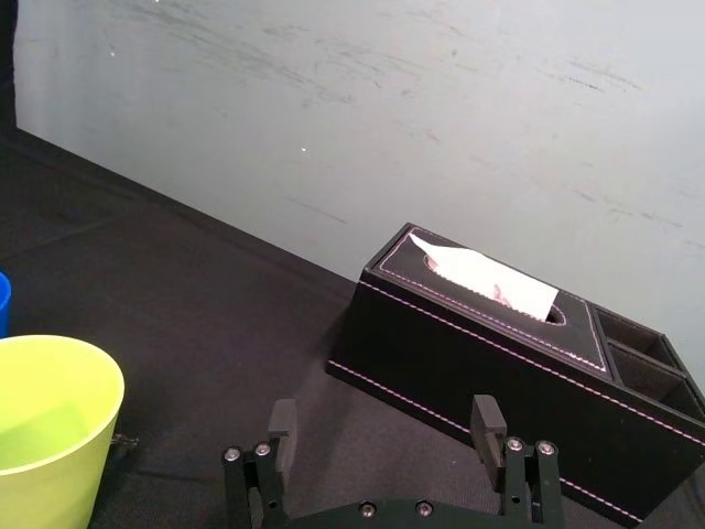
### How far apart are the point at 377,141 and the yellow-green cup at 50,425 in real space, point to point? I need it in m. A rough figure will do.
0.57

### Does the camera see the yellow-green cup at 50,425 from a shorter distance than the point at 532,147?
yep

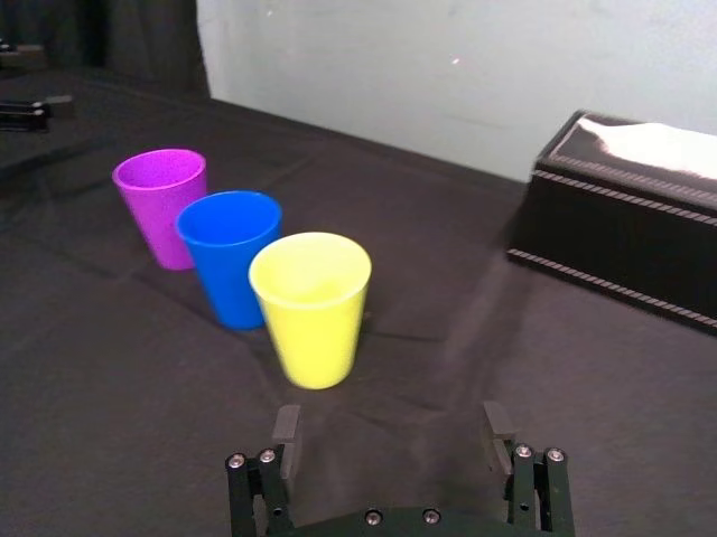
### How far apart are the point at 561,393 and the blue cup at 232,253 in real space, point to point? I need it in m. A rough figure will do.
0.22

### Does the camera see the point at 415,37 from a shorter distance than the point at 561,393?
nope

